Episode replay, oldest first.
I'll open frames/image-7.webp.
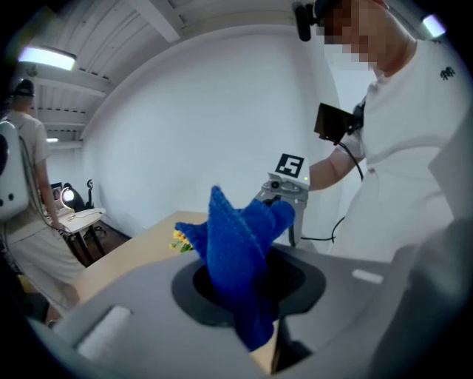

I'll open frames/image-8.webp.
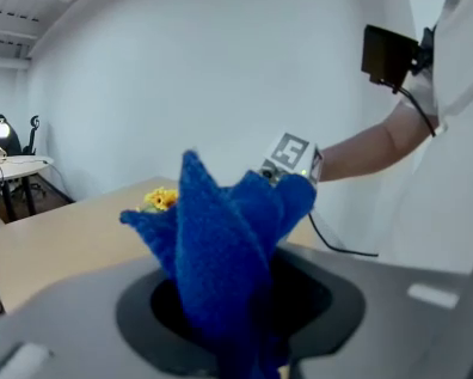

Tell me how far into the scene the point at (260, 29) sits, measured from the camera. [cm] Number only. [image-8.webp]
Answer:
64.6
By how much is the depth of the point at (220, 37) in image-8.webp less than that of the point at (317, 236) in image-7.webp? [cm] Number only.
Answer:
13.2
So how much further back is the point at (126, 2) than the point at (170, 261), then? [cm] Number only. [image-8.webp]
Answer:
66.2
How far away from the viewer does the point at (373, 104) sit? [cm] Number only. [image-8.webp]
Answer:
64.5
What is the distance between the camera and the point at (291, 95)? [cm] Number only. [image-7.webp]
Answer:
64.1
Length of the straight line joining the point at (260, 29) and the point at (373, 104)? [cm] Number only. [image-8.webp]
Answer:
63.5
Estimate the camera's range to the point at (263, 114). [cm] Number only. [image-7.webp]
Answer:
70.2
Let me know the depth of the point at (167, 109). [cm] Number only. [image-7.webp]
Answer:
75.9
